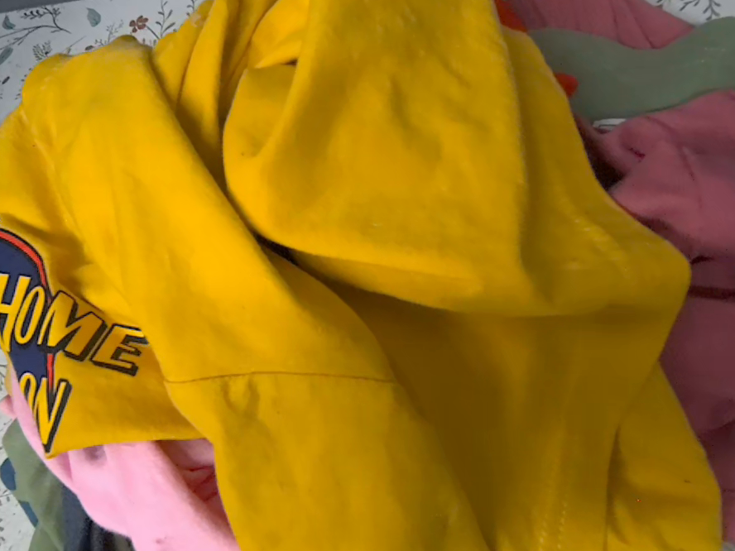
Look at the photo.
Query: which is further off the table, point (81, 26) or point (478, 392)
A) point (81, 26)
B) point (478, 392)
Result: B
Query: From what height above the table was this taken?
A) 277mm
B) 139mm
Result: A
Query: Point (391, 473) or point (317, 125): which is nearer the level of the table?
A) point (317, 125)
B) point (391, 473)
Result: B
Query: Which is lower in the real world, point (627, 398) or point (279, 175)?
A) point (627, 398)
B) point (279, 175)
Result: A
